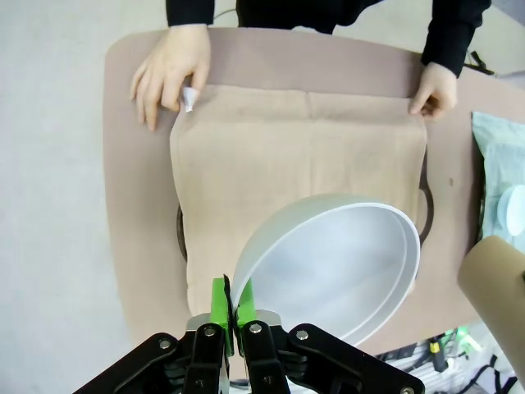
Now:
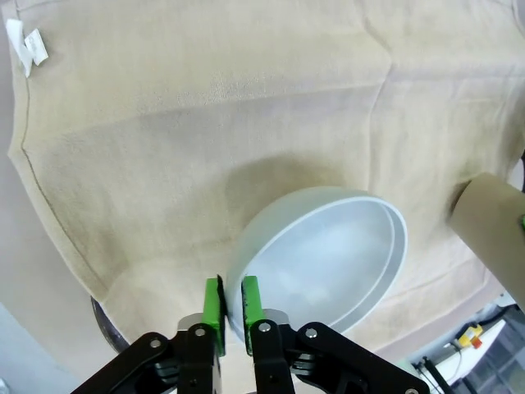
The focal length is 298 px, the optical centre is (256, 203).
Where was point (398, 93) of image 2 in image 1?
[328, 142]
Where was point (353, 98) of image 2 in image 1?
[306, 142]
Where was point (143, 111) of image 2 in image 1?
[228, 129]
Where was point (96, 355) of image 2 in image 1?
[147, 262]
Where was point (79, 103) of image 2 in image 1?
[203, 120]
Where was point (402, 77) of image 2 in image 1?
[330, 135]
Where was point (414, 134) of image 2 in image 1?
[338, 163]
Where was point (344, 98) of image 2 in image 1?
[302, 141]
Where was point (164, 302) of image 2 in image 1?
[207, 224]
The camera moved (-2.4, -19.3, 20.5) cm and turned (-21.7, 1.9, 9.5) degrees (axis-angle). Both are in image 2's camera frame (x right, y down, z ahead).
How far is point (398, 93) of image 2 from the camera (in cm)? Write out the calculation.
In image 1: (328, 142)
Lens distortion: too large to triangulate
Estimated depth ≈ 16.7 cm
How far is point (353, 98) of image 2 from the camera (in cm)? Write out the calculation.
In image 1: (306, 142)
Lens distortion: too large to triangulate
Estimated depth ≈ 16.4 cm
